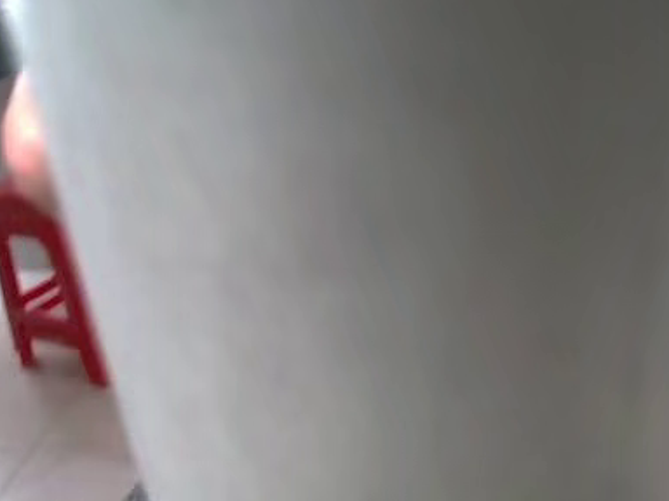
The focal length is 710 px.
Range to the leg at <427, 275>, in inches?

Close to 1.8 in.

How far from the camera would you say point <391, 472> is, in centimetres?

Around 5.0 cm.

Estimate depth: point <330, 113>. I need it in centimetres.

About 4.2 cm from the camera.

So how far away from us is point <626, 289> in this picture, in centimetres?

Close to 4.5 cm.

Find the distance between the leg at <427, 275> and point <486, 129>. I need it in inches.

Estimated: 0.4 in.

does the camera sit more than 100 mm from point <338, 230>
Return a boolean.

False

